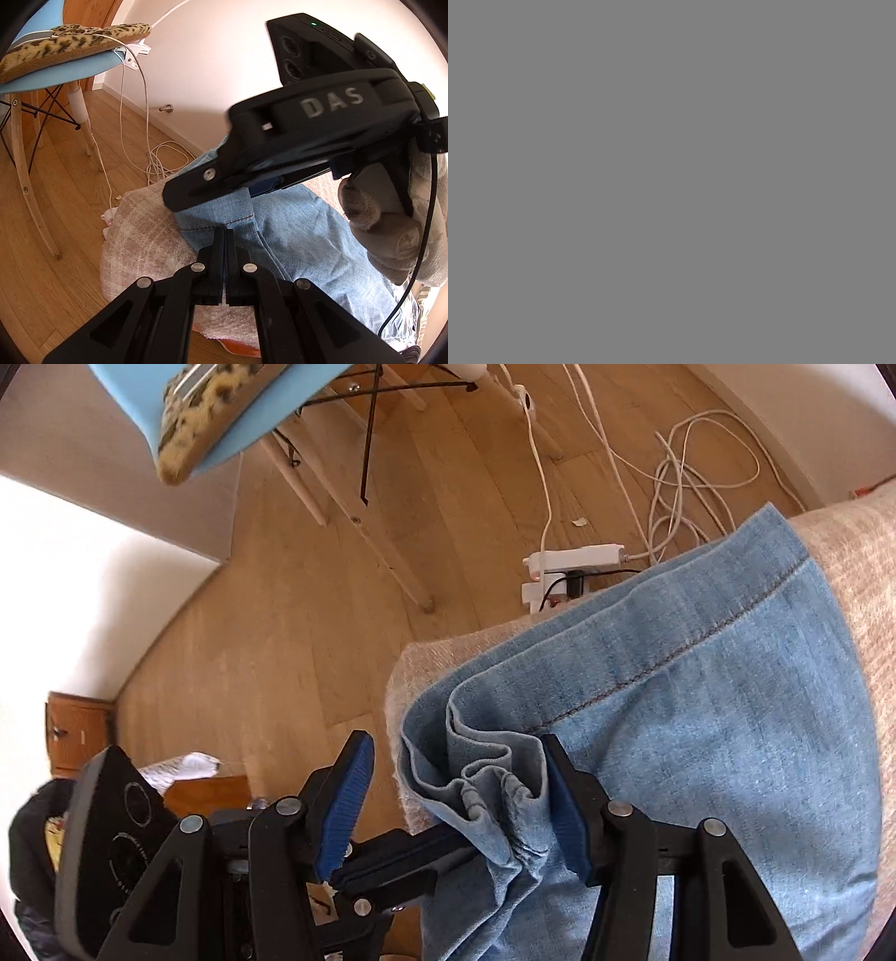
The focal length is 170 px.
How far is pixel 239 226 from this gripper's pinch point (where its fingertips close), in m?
0.017

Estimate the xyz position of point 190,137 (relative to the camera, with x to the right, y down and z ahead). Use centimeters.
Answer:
(-16.1, -25.4, 83.5)

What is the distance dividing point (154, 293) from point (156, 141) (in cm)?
85.7

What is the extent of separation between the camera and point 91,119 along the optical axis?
0.674 metres

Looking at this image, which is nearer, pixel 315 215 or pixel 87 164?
pixel 315 215

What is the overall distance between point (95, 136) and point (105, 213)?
0.471 m

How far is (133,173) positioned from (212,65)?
56.5cm

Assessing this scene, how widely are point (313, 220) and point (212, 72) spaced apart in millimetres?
720

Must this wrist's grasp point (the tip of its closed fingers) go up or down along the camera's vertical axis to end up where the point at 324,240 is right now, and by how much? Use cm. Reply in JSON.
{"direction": "down", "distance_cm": 2.6}

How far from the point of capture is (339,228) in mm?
209

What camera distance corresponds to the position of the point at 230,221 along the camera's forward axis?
0.395ft

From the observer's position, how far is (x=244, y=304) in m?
0.064

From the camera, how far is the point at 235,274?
7.3 centimetres

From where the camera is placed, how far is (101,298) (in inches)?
11.23

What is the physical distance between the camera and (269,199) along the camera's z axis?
18.2 centimetres

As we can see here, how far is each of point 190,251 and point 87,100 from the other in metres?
1.249

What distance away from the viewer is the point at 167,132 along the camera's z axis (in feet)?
2.855

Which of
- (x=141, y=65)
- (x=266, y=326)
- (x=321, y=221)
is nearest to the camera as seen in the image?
(x=266, y=326)

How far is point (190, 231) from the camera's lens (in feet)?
0.399

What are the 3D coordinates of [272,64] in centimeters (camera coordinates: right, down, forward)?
(19.4, -48.4, 52.4)

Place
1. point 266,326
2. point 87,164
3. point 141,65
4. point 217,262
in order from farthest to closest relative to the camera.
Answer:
point 141,65, point 87,164, point 217,262, point 266,326

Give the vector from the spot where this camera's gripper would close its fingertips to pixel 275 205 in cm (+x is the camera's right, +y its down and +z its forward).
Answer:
(5.6, -1.7, 4.8)

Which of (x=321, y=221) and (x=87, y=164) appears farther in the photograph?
(x=87, y=164)

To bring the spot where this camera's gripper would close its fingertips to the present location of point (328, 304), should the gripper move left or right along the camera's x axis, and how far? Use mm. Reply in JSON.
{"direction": "right", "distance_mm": 41}

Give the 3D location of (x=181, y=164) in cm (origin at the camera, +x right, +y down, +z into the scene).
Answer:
(-19.0, -11.0, 78.0)

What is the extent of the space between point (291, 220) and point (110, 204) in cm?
53.5

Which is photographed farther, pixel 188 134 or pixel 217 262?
pixel 188 134
